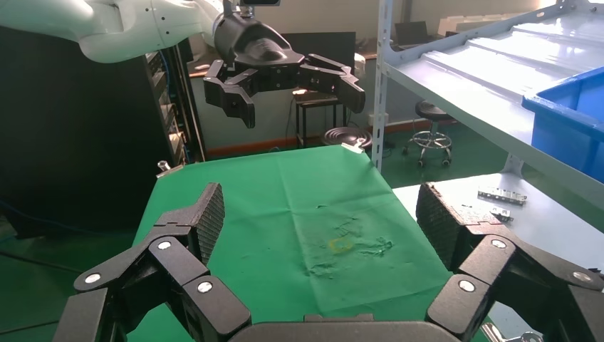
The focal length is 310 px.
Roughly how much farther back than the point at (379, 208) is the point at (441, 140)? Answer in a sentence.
The depth offset of the point at (441, 140) relative to the point at (379, 208) is 1764 millimetres.
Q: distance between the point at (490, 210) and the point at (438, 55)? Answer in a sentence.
The 3D distance between the point at (490, 210) and the point at (438, 55) comes to 420 millimetres.
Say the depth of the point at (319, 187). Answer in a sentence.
The point at (319, 187) lies at roughly 778 millimetres from the camera.
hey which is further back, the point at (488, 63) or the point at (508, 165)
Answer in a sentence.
Ranking the point at (488, 63) and the point at (508, 165) by depth, the farther comes out as the point at (508, 165).
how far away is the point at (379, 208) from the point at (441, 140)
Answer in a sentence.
The actual distance between the point at (441, 140) and the point at (379, 208) is close to 2023 millimetres.
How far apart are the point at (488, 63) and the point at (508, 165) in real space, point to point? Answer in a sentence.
A straight line from the point at (488, 63) to the point at (508, 165) would be 463 millimetres long.
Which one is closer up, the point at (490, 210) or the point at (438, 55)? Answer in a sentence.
Depth-wise, of the point at (490, 210) and the point at (438, 55), the nearer is the point at (438, 55).
